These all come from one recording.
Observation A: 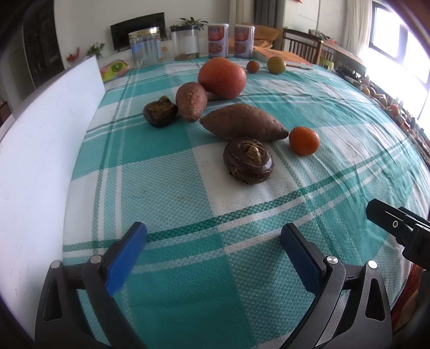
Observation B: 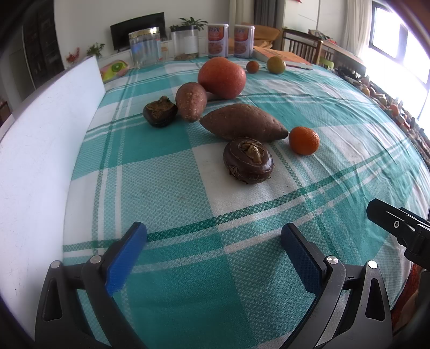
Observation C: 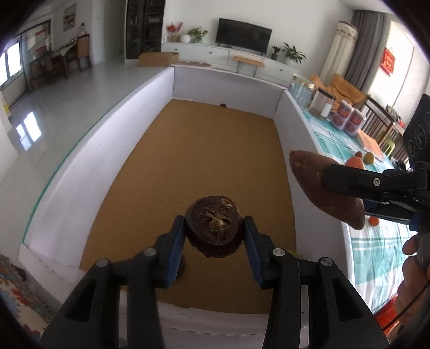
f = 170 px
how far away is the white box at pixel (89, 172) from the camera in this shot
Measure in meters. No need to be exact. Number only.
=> 0.16
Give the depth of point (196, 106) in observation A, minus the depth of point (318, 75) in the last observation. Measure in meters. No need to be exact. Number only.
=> -1.90
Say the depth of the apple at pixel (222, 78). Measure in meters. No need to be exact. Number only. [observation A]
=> 0.19
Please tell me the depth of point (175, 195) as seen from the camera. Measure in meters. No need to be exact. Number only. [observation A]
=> 0.13
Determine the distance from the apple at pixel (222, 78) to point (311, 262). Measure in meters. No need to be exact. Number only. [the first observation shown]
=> 0.21
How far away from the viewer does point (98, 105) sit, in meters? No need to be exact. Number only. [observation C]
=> 1.39
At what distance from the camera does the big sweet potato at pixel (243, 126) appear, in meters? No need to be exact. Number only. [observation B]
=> 0.15
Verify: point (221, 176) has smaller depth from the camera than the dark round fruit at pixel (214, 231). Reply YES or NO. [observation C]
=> NO.
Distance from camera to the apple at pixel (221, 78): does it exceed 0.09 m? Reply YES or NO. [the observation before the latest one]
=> YES.
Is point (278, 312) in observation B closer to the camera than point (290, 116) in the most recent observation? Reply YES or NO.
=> YES.
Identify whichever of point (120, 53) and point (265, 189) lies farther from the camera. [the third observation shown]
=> point (120, 53)
